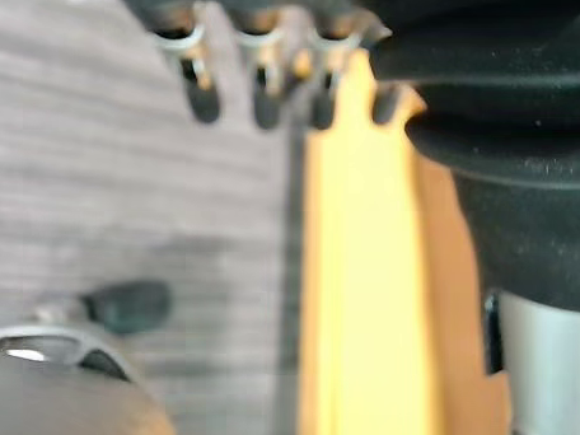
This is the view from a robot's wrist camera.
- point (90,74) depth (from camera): 57.0 cm
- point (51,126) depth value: 52.8 cm
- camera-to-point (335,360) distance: 43.4 cm
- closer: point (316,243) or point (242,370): Point (316,243)
